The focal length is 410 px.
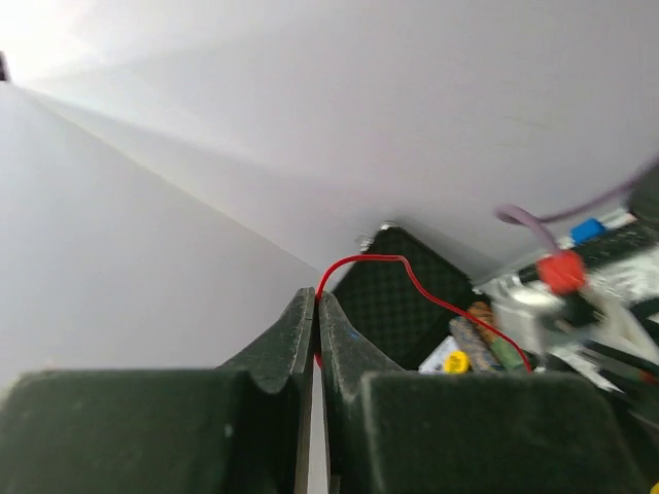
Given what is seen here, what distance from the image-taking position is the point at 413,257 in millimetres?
733

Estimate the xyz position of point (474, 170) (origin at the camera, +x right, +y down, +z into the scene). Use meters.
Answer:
(0.246, -0.130, 0.648)

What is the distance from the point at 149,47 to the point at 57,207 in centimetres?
33.8

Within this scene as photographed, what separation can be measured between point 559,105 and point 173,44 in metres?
0.55

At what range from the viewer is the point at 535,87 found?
53.3cm

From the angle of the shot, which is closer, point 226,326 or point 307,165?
point 307,165

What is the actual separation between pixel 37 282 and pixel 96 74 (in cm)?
35.6

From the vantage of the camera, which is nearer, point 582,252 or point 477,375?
point 477,375

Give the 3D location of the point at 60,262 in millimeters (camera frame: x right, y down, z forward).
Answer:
(-444, 21, 680)

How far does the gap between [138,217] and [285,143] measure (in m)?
0.34

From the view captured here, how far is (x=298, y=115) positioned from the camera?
24.90 inches

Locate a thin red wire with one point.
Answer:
[414, 280]

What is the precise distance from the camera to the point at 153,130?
74.1 centimetres

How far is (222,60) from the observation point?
1.892 ft

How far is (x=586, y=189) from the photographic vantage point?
62.3 centimetres

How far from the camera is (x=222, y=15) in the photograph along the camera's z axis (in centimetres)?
52.2

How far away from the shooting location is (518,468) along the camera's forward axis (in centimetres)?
2.9

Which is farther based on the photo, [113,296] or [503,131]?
[113,296]
